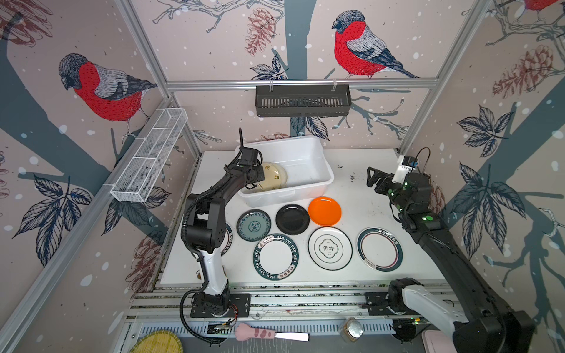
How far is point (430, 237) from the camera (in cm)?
51.0
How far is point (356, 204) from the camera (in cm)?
101.4
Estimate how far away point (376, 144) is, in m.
1.274
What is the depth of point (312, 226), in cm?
94.4
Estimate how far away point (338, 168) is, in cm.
117.2
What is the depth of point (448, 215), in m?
0.923
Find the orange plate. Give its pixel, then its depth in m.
(324, 210), 0.978 m
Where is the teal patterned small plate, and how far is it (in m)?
(259, 230), 0.928 m
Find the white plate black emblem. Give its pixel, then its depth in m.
(330, 248), 0.875 m
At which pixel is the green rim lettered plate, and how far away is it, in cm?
(276, 253), 86.0 cm
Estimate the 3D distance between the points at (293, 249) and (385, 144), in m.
0.834
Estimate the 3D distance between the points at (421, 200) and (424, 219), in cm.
4.9
